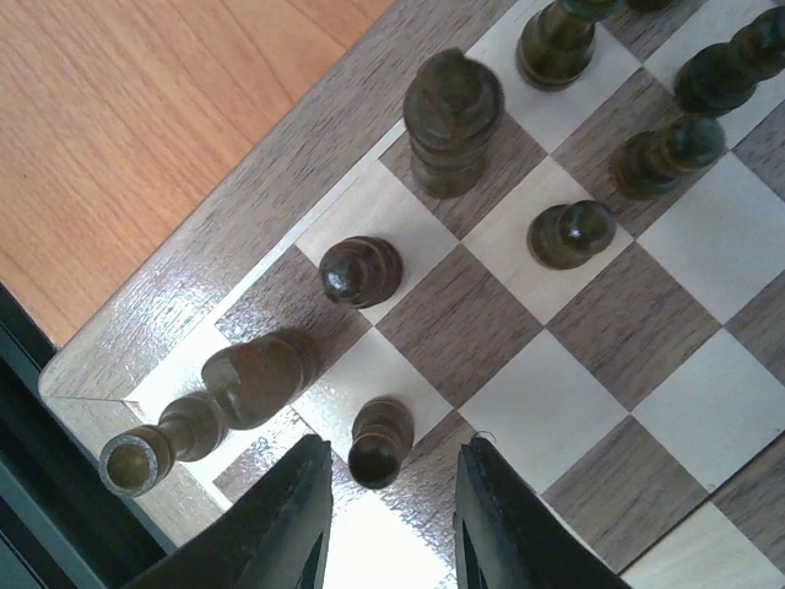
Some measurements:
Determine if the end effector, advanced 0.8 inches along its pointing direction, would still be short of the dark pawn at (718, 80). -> Yes.
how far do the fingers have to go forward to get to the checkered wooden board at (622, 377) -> ~0.027 metres.
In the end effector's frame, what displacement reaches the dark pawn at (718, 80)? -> Right 0.068 metres / up 0.069 metres / forward 0.043 metres.
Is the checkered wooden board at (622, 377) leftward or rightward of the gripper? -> Right.
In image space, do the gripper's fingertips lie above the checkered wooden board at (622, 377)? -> No.
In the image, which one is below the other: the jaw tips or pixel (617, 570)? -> Pixel (617, 570).
